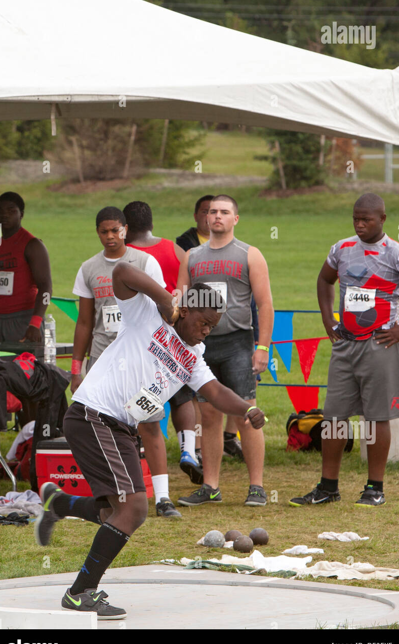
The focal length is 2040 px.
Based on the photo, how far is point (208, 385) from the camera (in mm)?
10375

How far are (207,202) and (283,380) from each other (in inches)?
424

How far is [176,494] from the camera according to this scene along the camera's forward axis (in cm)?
1633

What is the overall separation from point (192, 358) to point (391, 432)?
8.40 m

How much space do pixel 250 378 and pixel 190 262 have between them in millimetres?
1000

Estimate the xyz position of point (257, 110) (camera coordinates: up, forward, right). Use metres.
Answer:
(1.64, 15.85, 0.45)

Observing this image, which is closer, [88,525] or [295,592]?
[295,592]

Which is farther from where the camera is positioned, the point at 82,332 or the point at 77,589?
the point at 82,332

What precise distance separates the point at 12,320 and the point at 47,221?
172 feet

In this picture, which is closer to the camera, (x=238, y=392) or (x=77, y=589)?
(x=77, y=589)

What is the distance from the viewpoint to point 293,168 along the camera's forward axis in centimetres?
7957

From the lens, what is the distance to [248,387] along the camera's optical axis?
15.4 meters

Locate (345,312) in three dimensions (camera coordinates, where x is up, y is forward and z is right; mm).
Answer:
(72, 15344, 1095)

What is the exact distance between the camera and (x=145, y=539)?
44.1ft

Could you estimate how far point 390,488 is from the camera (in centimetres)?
1648

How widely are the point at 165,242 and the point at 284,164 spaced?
63.0 meters

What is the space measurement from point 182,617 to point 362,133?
738 cm

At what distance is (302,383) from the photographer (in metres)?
28.1

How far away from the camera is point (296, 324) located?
123 feet

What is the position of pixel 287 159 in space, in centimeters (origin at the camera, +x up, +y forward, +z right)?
(627, 7894, 342)

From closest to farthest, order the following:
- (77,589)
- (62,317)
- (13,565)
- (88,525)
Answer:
1. (77,589)
2. (13,565)
3. (88,525)
4. (62,317)

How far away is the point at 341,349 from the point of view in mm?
15484

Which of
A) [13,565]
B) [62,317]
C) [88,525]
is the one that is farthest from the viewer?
[62,317]
